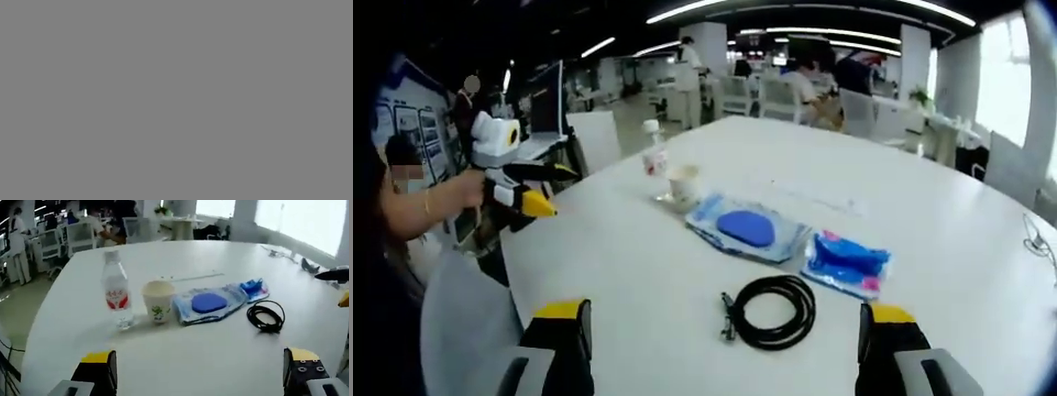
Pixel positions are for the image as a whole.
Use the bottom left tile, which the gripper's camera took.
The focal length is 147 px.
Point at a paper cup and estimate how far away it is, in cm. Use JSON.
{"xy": [159, 302], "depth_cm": 29.1}
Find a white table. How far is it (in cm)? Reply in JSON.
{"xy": [187, 375], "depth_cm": 22.5}
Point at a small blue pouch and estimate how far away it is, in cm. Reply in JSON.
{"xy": [253, 287], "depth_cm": 48.8}
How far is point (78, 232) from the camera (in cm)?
161.3
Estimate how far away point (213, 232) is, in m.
2.615
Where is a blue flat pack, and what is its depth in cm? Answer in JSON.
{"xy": [208, 305], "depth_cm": 39.2}
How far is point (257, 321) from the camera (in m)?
0.356
